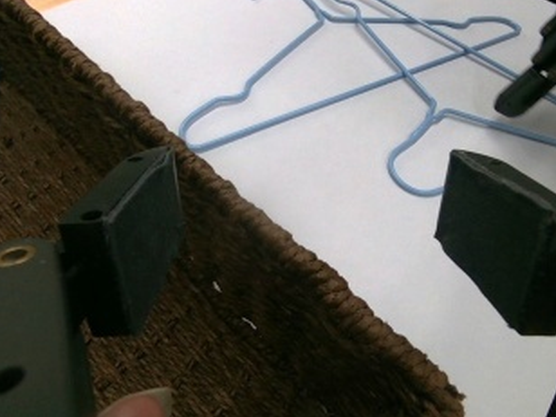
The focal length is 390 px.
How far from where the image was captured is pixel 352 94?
1.137 feet

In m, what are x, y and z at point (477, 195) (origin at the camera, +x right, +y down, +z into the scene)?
(0.050, -0.003, 0.096)

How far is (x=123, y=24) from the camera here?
1.211 ft

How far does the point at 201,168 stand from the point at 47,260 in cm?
7.2

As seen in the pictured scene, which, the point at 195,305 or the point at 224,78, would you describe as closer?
the point at 195,305

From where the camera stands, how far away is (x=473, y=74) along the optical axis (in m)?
0.379

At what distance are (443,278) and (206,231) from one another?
171 millimetres

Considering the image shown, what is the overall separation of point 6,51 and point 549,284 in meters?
0.303

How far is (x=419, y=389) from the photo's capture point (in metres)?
0.106

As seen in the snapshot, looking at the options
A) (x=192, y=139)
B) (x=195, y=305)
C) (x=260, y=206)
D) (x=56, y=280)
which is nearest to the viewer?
(x=56, y=280)

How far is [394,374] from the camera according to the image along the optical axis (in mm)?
113

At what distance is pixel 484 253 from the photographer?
9.3 centimetres

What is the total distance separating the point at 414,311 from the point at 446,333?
0.075ft

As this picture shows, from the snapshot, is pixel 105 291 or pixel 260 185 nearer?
pixel 105 291

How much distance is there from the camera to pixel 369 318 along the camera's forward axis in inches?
4.46

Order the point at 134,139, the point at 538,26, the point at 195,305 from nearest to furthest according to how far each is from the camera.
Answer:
the point at 134,139 → the point at 195,305 → the point at 538,26

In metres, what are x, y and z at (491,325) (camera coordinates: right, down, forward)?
(0.136, 0.074, 0.243)

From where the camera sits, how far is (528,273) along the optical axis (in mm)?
79

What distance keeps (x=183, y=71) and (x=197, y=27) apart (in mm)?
64

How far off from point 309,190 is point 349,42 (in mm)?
189

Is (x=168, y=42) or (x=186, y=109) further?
(x=168, y=42)

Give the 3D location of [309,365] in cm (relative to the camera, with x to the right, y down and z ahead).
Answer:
(1.4, 7.0, 17.2)

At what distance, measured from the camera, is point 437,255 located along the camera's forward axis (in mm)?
267
